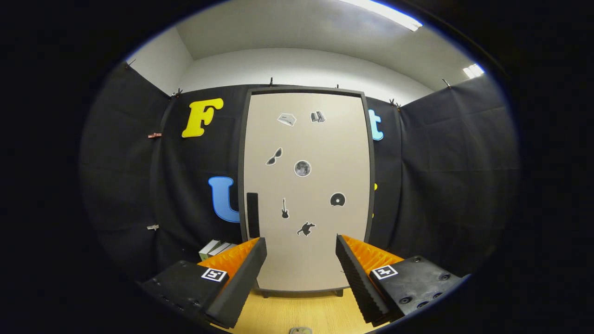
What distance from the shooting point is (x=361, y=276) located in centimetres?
6.8

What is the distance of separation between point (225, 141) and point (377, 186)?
1.02 m

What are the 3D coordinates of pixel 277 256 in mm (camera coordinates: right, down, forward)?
(-69, 282, 384)

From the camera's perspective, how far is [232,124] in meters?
0.81

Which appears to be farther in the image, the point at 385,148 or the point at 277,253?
the point at 385,148

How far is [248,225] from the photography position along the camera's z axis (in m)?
0.38

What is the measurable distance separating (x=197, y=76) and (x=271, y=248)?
1.53 metres

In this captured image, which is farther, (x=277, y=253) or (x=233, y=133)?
(x=233, y=133)

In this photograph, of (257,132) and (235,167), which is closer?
(257,132)

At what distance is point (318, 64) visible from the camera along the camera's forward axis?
36.86 inches

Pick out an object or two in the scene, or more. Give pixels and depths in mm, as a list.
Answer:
- dark vertical handle (252, 215): 382 mm
- tall cabinet (306, 139): 399 mm

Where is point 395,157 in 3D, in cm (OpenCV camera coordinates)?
(70.0, -13.3, 97.5)

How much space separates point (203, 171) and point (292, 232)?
2.306ft

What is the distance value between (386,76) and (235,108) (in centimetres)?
140.3

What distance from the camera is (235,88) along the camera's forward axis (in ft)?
2.71

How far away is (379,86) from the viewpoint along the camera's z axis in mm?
991

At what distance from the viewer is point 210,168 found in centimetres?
78.1

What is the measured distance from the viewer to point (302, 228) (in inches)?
15.31
